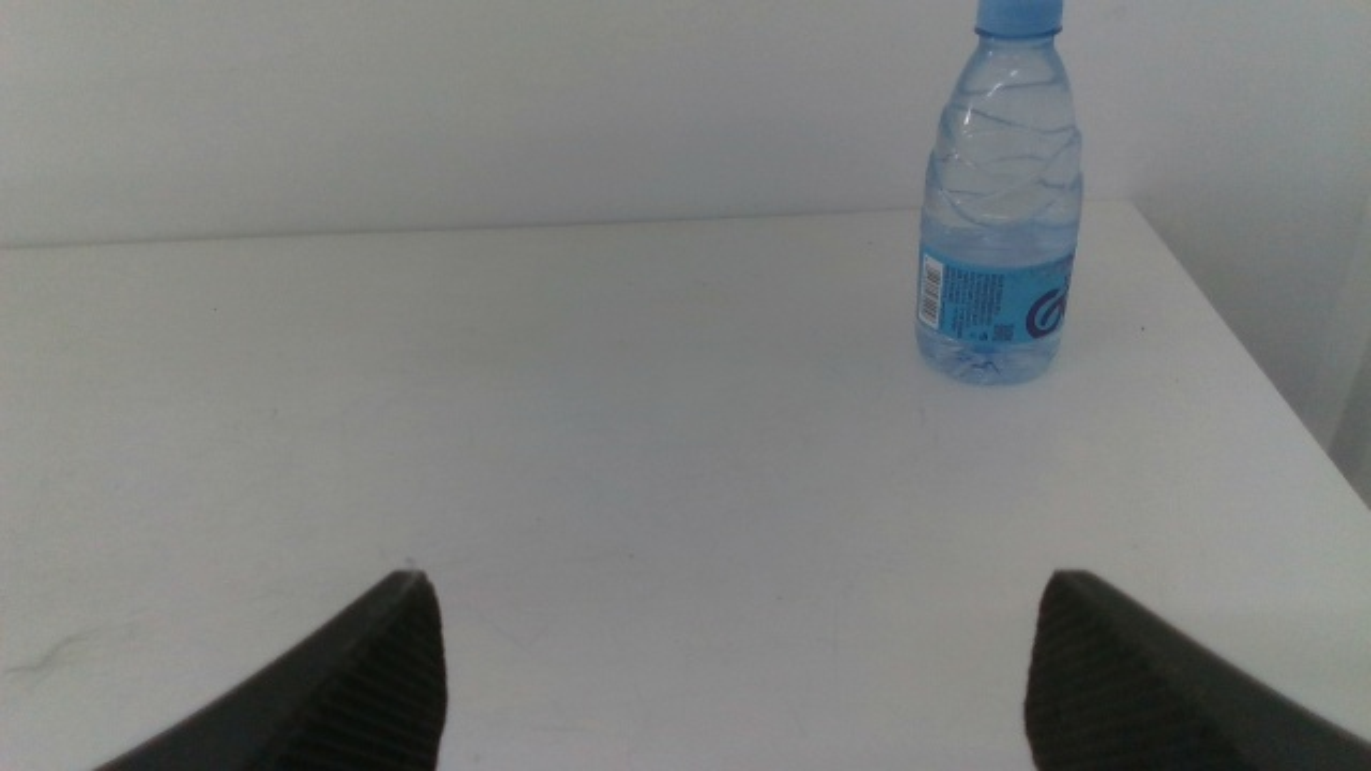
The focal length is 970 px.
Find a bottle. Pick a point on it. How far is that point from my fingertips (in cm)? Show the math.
Where the fingertips would meet: at (731, 651), depth ≈ 11.9 cm
Bottle: at (1001, 183), depth ≈ 39.4 cm
Ahead = object depth - fingertip depth = 39.4 - 11.9 = 27.5 cm
Right of the fingertips ≈ 12.7 cm
Down from the fingertips ≈ -11.6 cm
Total distance = √(ahead² + right² + down²) = √(27.5² + 12.7² + (-11.6)²) = 32.4 cm
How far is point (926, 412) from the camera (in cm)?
42.6
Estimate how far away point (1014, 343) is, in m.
0.422
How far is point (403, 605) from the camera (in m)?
0.105
